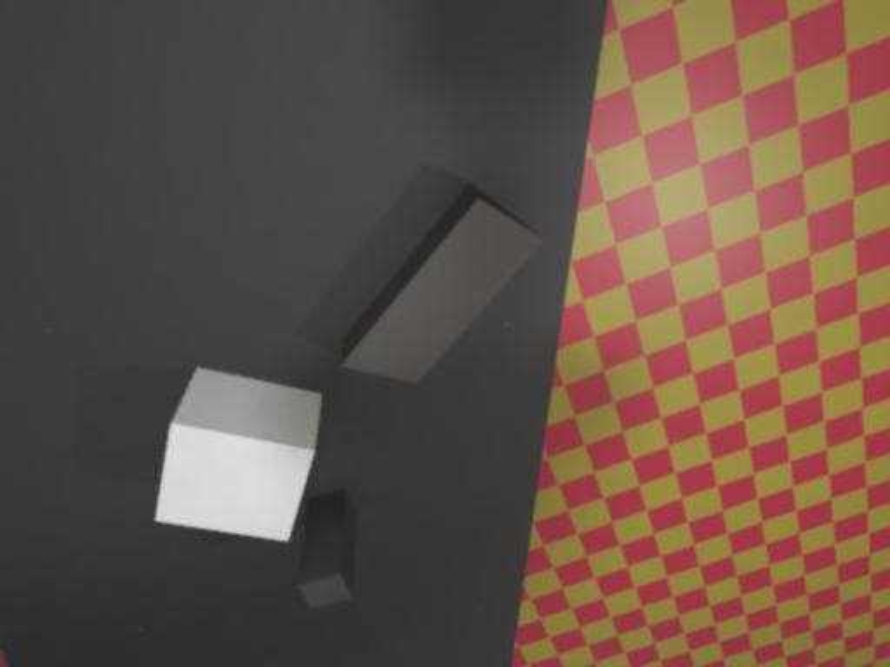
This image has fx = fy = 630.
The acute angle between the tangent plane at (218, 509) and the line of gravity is 90 deg.
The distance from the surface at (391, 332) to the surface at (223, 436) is 10.6 cm.
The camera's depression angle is 60 deg.
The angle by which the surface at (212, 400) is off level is 90 deg.
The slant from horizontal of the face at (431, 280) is 29 deg.
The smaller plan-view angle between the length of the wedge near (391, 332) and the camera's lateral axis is 51 deg.
